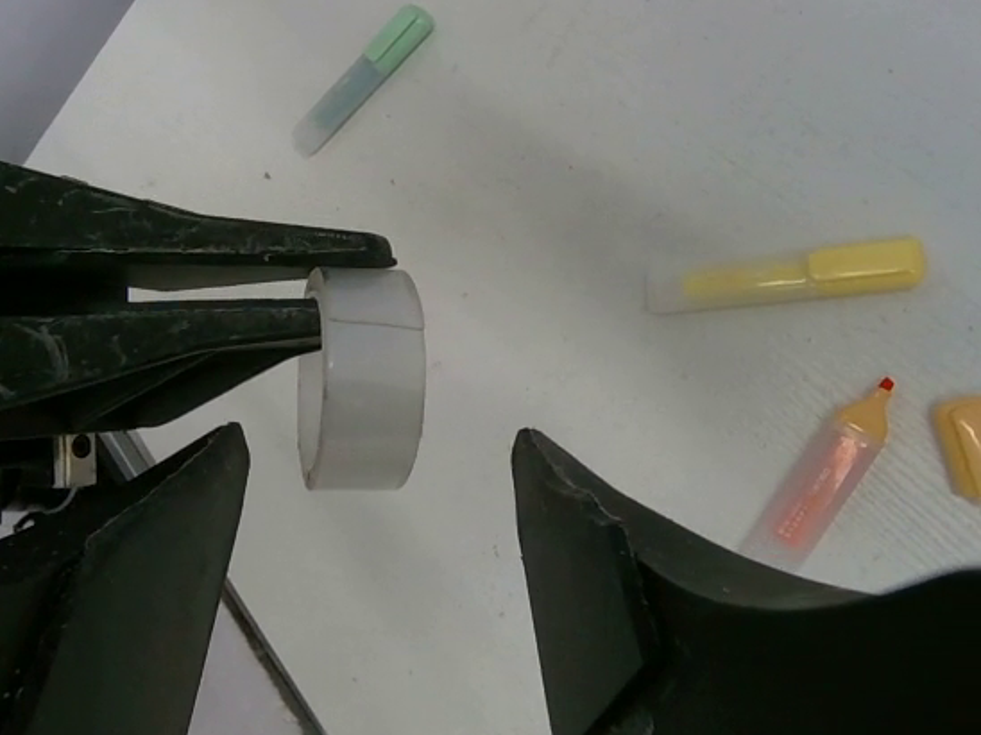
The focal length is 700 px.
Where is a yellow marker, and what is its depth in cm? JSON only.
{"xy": [947, 415], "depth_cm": 29.2}
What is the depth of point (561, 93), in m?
0.409
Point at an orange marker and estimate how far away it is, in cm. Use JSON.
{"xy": [844, 451], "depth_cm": 30.8}
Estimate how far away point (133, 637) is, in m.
0.086
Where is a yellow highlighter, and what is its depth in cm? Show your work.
Position in the image: (867, 265)
Endpoints: (784, 257), (788, 301)
Size in the image = √((788 − 784)² + (301 − 257)²) = 44 px
Actual size ≈ 2.1 cm
Depth = focal length × actual size ÷ size in the image = 700 × 2.1 ÷ 44 = 33.4 cm
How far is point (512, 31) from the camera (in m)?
0.430
